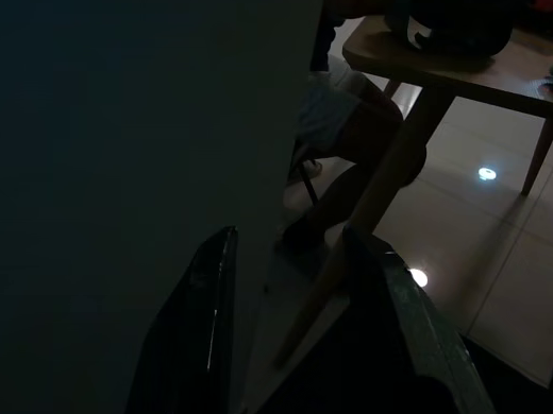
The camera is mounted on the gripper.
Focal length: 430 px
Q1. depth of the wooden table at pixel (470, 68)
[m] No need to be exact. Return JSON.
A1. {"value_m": 0.55}

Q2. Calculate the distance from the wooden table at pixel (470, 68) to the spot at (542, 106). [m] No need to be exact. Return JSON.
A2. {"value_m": 0.10}

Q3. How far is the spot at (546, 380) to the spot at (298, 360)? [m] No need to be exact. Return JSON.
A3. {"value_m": 0.63}

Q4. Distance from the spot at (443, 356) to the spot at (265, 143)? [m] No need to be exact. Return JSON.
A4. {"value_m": 0.36}

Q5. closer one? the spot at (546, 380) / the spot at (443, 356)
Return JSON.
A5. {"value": "spot at (443, 356)"}

